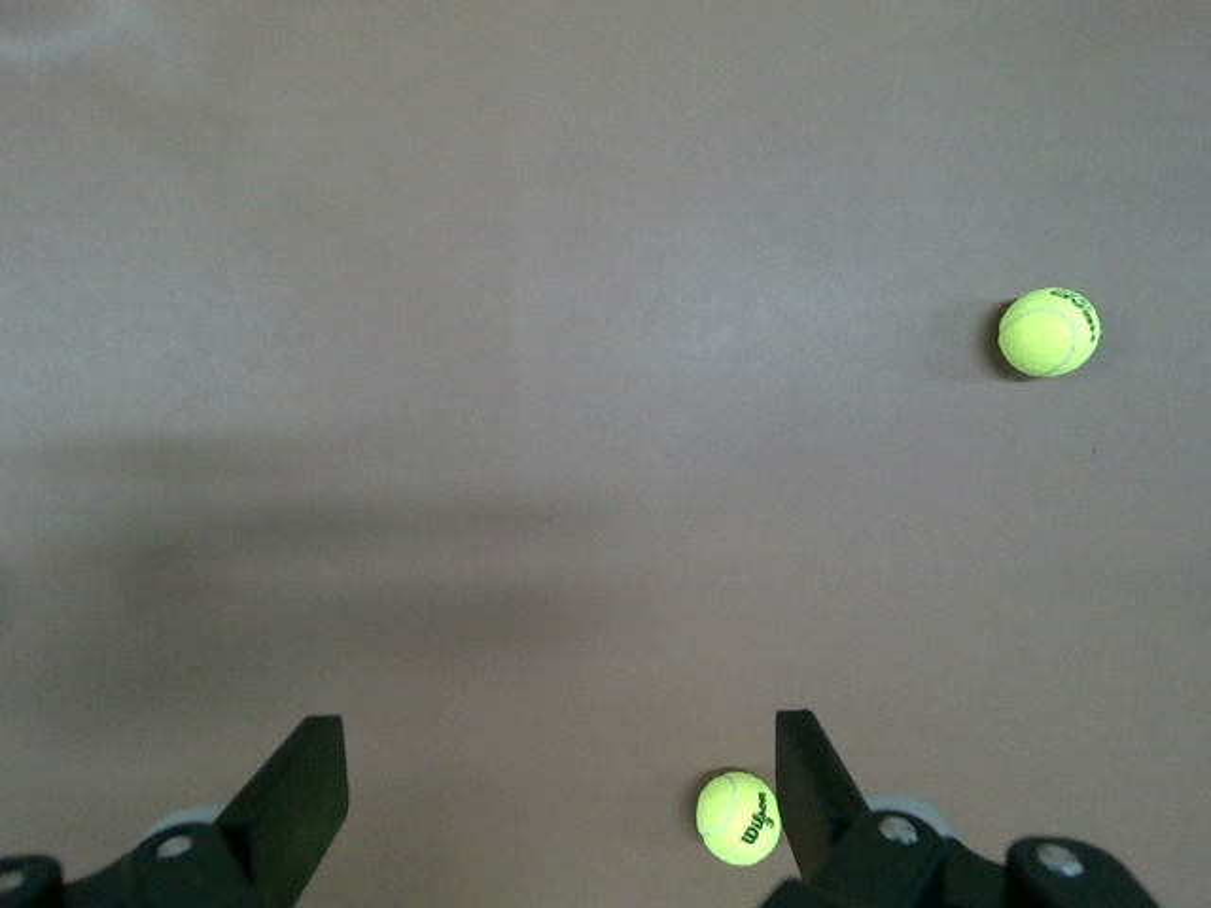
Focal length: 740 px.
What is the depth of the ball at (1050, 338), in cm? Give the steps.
Actual size ≈ 6.3 cm
Edge pixels: (1050, 288), (1050, 375)
Apparent size = 375 − 288 = 87 px
Depth = focal length × actual size / apparent size = 740 × 6.3 / 87 = 53.6 cm
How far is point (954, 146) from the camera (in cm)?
56.9
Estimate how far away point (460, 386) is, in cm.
59.8
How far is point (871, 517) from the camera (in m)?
0.599
